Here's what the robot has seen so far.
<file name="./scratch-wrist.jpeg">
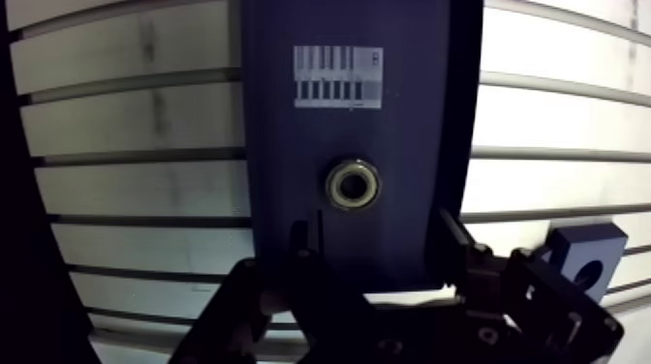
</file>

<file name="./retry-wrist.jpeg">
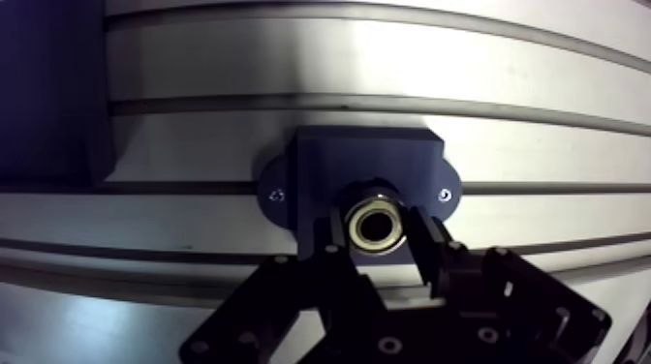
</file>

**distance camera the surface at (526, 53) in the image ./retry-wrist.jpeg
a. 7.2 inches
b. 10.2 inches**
a

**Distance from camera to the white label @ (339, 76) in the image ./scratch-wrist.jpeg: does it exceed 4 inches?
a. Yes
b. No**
a

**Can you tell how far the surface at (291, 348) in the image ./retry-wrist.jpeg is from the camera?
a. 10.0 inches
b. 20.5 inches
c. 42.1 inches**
a

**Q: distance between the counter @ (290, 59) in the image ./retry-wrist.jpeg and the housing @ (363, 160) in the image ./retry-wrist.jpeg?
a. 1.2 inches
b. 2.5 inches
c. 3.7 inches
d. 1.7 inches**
b

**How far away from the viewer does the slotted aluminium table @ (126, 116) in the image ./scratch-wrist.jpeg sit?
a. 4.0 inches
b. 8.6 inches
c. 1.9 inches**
b

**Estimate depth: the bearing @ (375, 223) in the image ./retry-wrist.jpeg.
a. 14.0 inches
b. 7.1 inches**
b

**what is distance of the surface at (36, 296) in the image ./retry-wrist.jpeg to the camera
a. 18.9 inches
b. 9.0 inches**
b

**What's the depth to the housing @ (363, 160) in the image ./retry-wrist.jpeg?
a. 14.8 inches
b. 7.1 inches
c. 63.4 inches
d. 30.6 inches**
b

